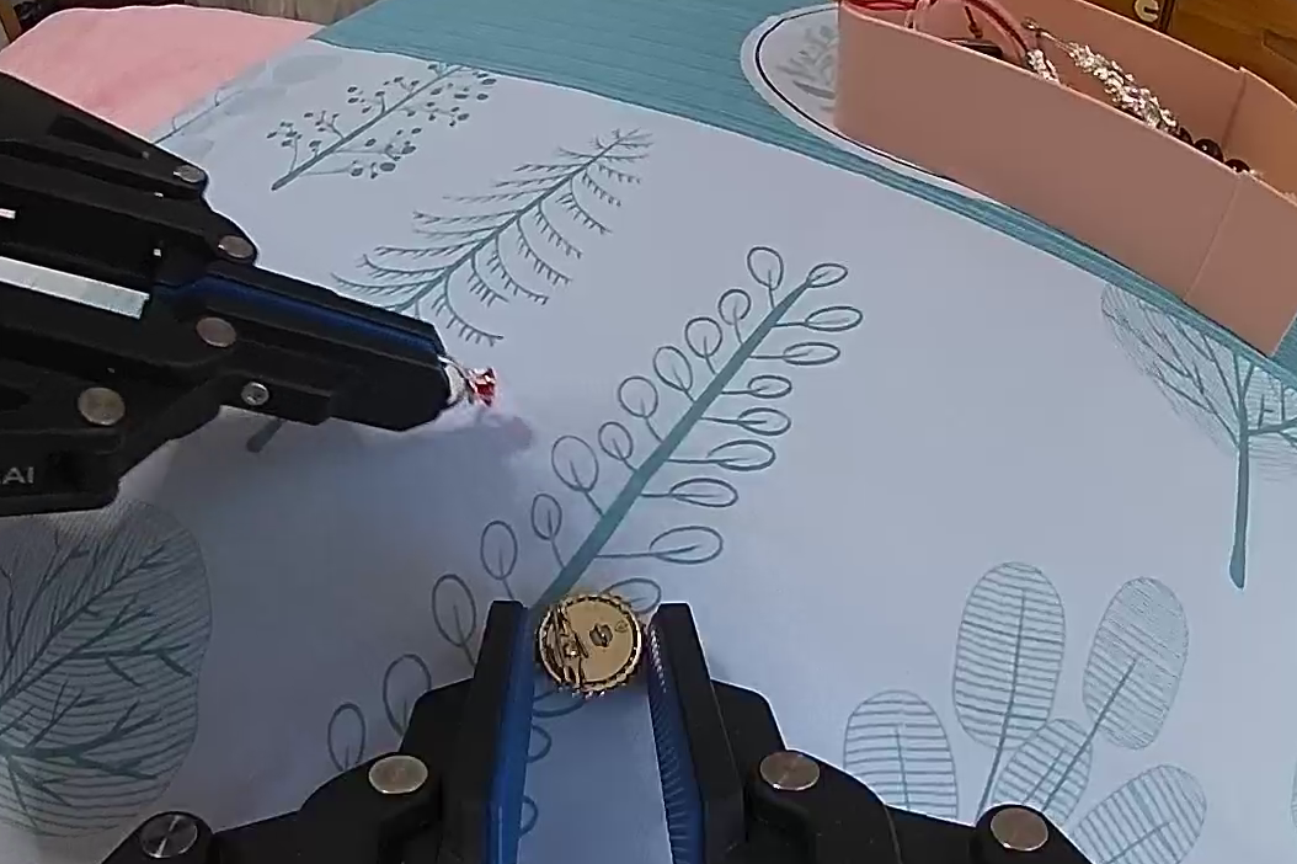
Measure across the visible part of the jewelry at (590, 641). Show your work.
True span ≈ 1.7 cm
Edges: (590, 593), (590, 696)
Span in pixels = 696 − 593 = 103 px
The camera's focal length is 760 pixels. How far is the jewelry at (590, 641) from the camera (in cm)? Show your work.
Depth = focal length × true span ÷ span in pixels = 760 × 1.7 ÷ 103 = 12.5 cm
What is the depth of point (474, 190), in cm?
20.8
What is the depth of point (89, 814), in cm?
10.2
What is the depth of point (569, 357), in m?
0.160
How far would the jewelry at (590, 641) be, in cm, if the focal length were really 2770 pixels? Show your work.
Depth = focal length × true span ÷ span in pixels = 2770 × 1.7 ÷ 103 = 45.7 cm
